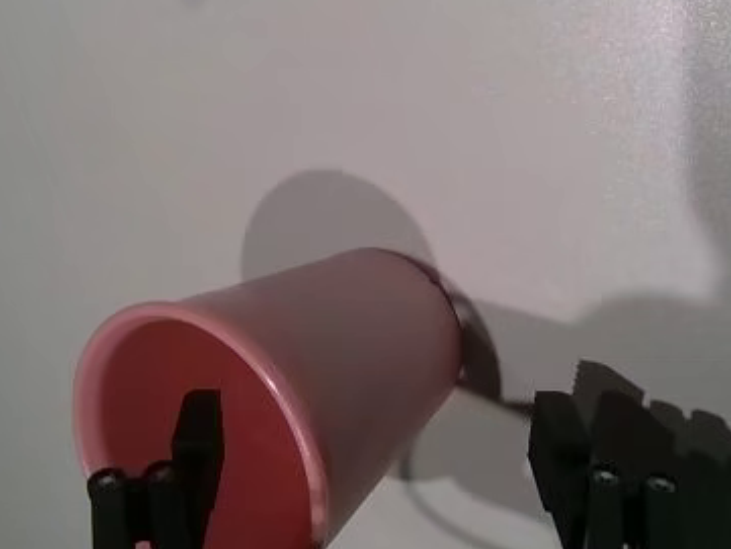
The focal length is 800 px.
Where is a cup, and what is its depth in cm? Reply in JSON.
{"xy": [343, 363], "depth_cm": 16.1}
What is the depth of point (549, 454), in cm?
15.7
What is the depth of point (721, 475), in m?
0.186
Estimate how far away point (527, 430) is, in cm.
21.1
